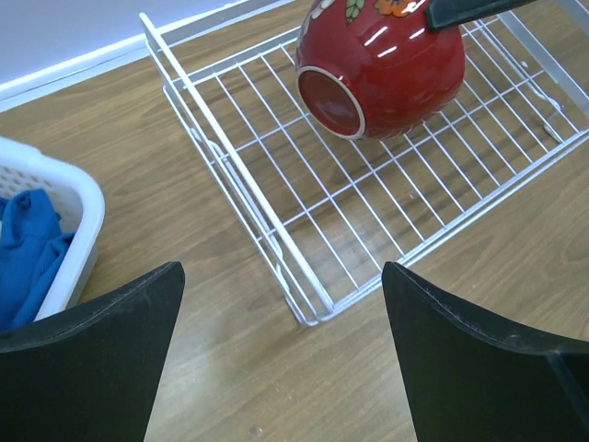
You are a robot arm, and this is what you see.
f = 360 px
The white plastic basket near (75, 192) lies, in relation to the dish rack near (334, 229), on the left side of it in the image.
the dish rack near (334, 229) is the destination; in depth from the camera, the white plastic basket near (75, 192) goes farther
